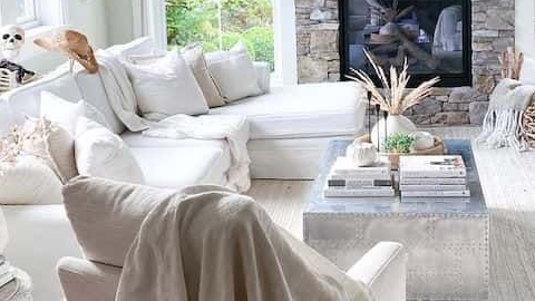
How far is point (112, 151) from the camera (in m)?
3.650
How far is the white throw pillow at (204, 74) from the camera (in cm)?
573.0
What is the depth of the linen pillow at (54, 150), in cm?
371.3
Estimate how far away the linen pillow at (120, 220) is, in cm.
225.0
